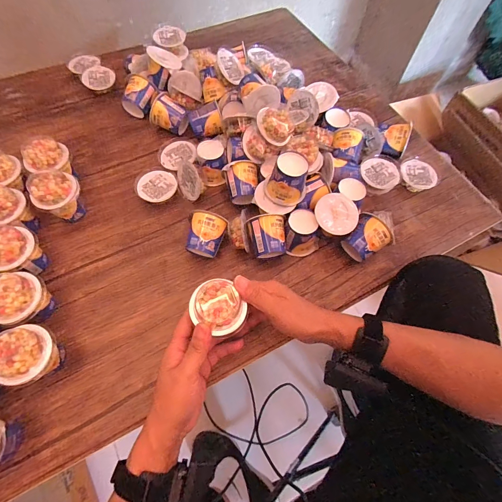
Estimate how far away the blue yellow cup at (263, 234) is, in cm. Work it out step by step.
Edge pixels: (265, 214), (265, 259)
Physical span ≈ 7.3 cm
Span in the image = 259 − 214 = 45 px
Focal length ≈ 290 px
Distance = focal length × physical span ÷ span in the image = 290 × 7.3 ÷ 45 = 47.0 cm
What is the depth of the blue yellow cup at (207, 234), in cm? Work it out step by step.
Edge pixels: (212, 212), (200, 256)
Physical span ≈ 7.3 cm
Span in the image = √((212 − 200)² + (256 − 212)²) = 46 px
Distance = focal length × physical span ÷ span in the image = 290 × 7.3 ÷ 46 = 46.0 cm
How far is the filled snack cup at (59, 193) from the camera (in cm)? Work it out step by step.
Edge pixels: (26, 189), (80, 189)
Physical span ≈ 8.9 cm
Span in the image = 80 − 26 = 54 px
Distance = focal length × physical span ÷ span in the image = 290 × 8.9 ÷ 54 = 47.8 cm
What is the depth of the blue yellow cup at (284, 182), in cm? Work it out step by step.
Edge pixels: (299, 153), (277, 204)
Physical span ≈ 8.5 cm
Span in the image = √((299 − 277)² + (204 − 153)²) = 56 px
Distance = focal length × physical span ÷ span in the image = 290 × 8.5 ÷ 56 = 44.0 cm
